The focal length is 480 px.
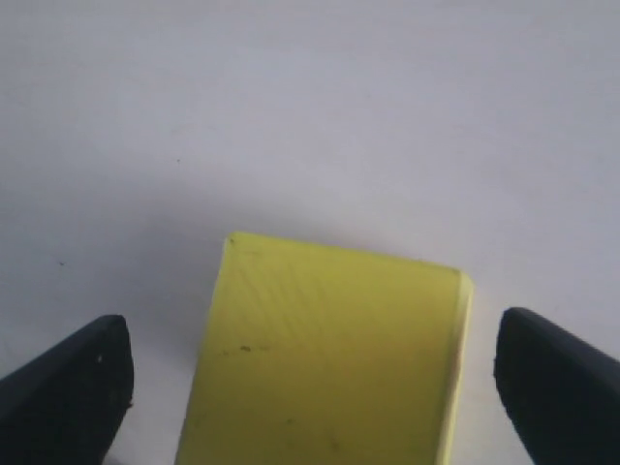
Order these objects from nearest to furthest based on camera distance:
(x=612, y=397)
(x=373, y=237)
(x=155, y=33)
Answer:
(x=612, y=397) → (x=373, y=237) → (x=155, y=33)

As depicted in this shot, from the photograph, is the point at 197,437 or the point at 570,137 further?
the point at 570,137

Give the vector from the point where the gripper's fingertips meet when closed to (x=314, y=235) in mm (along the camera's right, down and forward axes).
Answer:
(1, -25, 61)

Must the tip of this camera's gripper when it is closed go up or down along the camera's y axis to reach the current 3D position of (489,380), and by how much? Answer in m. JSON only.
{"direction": "down", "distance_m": 0.019}

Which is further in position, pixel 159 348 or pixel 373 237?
pixel 159 348

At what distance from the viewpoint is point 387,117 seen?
180 millimetres

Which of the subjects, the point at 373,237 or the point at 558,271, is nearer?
the point at 558,271

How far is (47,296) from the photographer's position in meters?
0.22

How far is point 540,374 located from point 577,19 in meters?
0.13

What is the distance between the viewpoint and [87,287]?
21.4 centimetres

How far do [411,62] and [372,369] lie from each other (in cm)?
12.2

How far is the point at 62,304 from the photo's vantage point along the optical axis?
0.713 feet

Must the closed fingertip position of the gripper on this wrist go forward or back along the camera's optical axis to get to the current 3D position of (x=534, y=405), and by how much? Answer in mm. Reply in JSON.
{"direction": "back", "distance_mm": 17}

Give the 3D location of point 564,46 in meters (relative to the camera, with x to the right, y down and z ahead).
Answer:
(0.087, -0.057, 0.164)

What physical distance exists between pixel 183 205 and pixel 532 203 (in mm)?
135

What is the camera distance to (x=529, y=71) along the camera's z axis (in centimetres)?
16.6

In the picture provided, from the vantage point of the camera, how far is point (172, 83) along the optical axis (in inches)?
8.59

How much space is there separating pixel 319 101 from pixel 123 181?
0.10 metres

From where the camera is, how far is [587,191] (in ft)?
0.50

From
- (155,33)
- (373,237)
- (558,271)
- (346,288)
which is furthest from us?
(155,33)

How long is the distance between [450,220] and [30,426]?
0.13 meters

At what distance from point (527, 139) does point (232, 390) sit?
123 mm

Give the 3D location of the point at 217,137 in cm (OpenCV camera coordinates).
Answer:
(-3.9, -3.2, 20.4)

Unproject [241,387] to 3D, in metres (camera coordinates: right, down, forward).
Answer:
(-0.016, 0.041, 0.113)

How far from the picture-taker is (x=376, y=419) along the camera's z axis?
101 millimetres

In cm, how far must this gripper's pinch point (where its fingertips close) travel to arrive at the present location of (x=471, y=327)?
6.3

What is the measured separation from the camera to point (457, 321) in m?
0.10
